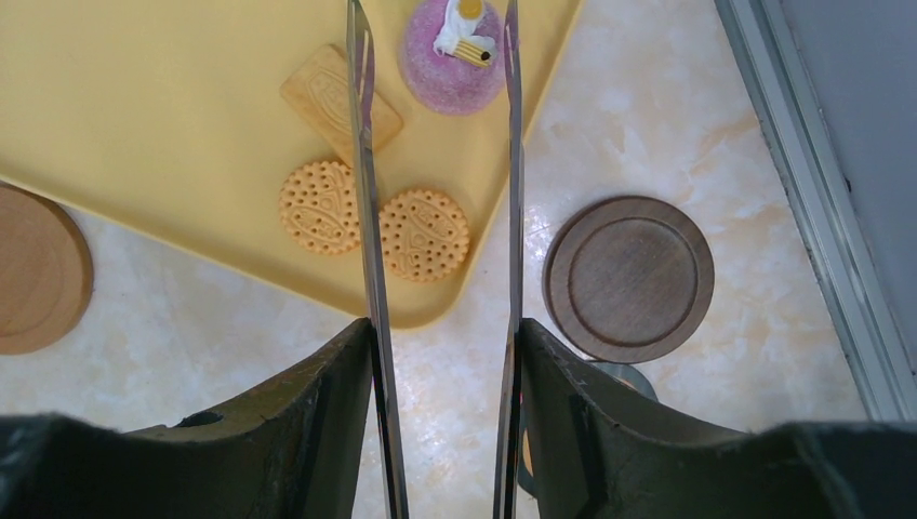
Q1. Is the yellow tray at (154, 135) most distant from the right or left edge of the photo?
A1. right

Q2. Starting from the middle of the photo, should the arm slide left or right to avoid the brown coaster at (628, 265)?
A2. left

